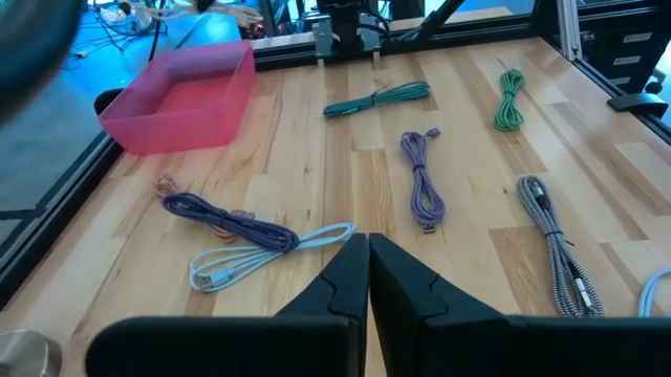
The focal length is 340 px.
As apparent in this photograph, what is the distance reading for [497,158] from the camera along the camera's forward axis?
0.405m

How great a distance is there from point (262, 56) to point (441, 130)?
1.428ft

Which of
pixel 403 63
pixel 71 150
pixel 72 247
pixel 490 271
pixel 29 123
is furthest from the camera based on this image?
pixel 29 123

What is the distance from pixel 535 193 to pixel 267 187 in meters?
0.299

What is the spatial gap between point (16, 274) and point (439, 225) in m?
0.458

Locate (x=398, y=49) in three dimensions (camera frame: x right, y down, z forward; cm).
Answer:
(11.8, -27.5, 65.4)

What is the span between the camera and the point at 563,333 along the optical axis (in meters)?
0.035

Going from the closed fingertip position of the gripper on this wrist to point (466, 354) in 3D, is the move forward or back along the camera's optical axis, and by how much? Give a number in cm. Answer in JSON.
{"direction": "back", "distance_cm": 6.6}

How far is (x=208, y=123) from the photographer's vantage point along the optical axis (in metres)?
0.467

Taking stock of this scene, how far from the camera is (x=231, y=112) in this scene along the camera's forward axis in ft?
1.651

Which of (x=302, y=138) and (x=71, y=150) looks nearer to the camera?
(x=302, y=138)

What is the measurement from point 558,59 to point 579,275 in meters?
0.447

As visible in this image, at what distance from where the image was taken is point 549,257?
0.967 feet

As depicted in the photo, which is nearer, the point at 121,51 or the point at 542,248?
the point at 542,248

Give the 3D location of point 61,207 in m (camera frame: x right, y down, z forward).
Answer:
(-0.354, 0.020, 0.430)

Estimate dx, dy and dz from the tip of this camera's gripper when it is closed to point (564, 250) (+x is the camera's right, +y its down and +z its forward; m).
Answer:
(0.183, 0.031, 0.177)

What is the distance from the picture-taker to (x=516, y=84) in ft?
1.652

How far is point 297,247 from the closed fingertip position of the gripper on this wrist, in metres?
0.242

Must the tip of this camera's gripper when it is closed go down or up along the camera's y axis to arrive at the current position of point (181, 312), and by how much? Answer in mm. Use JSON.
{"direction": "down", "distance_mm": 93}

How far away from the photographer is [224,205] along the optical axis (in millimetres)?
411

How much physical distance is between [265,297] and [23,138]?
317.3 cm

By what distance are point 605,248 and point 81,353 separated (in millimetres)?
476

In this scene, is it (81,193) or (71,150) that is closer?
(81,193)

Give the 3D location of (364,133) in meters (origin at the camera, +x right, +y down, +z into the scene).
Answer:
(0.037, -0.082, 0.479)

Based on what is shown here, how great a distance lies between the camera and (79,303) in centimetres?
33.7

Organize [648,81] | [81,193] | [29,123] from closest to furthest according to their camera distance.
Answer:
1. [81,193]
2. [648,81]
3. [29,123]

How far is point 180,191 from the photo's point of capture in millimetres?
444
